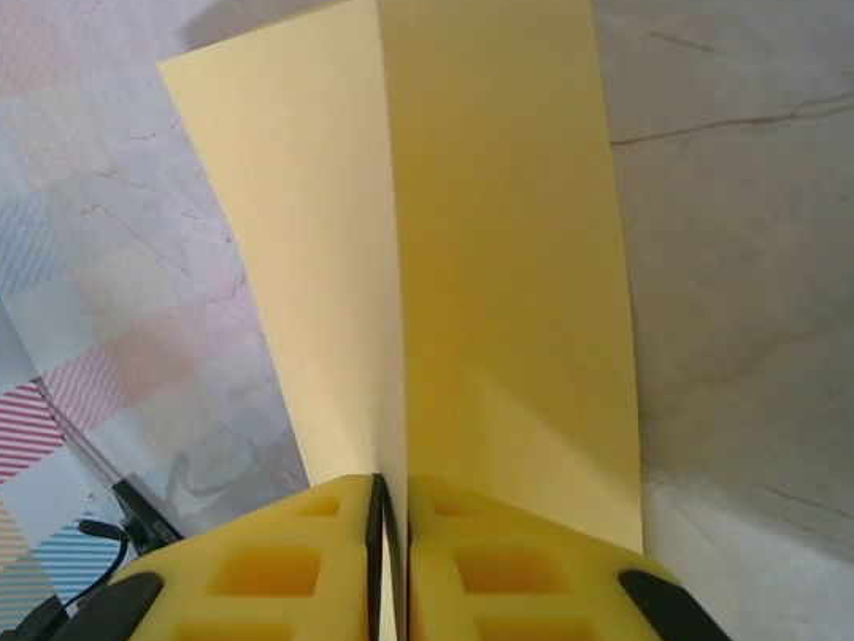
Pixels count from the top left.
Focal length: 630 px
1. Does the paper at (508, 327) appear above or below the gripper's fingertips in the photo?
above
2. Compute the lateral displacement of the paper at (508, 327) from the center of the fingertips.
right: 0.018 m
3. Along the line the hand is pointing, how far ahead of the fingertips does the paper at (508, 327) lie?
approx. 0.013 m
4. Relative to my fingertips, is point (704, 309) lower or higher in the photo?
higher
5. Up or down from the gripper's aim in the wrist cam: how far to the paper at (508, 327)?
up: 0.023 m
